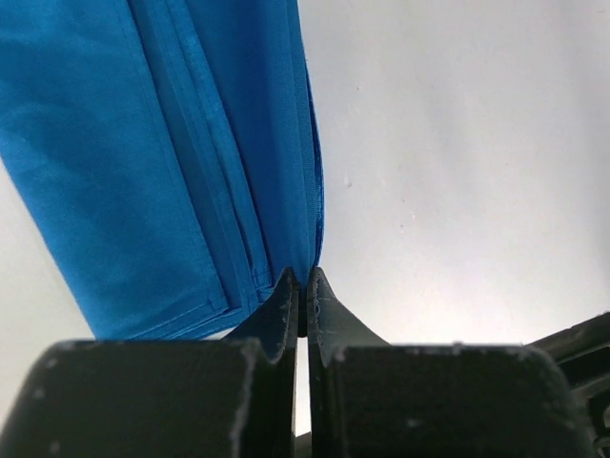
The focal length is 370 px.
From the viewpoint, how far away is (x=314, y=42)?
0.570ft

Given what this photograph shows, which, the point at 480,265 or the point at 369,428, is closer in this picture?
the point at 369,428

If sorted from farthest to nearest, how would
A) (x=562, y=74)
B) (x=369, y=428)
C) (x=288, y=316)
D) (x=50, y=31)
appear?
1. (x=562, y=74)
2. (x=50, y=31)
3. (x=288, y=316)
4. (x=369, y=428)

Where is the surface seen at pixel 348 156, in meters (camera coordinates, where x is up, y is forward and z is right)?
(0.036, 0.187, 0.021)

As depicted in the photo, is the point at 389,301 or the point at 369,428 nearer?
the point at 369,428

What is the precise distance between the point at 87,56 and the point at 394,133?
5.85 inches

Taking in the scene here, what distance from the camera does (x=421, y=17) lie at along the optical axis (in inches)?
6.88

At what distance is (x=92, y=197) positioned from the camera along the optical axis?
17.9 centimetres

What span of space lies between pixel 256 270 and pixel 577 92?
189mm

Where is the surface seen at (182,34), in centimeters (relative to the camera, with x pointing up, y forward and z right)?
(8.8, 16.7, -5.6)

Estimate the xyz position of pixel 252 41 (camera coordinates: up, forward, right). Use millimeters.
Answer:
(84, 166, -25)

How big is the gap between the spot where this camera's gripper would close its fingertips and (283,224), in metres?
0.037

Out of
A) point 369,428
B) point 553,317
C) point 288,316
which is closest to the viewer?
point 369,428

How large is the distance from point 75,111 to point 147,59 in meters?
0.041

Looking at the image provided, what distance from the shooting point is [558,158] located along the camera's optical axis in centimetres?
19.7

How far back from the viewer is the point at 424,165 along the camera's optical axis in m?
0.192

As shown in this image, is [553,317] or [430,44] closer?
[430,44]

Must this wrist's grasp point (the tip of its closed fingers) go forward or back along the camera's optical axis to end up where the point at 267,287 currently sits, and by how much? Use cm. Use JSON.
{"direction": "forward", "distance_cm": 4.2}

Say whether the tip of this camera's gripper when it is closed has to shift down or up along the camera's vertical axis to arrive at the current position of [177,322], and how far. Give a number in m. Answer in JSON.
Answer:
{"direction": "down", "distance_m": 0.031}

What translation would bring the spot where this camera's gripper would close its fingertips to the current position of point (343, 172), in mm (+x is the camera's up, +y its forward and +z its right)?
(46, 39, 21)

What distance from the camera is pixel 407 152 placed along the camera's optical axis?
18.9 centimetres

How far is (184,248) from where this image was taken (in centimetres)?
18.8

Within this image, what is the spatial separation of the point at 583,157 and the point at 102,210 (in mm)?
252

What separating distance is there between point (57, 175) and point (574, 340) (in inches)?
11.95

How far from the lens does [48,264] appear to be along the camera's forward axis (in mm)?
186

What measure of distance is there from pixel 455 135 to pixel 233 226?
123 mm

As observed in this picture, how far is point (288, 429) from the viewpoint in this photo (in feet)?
0.218
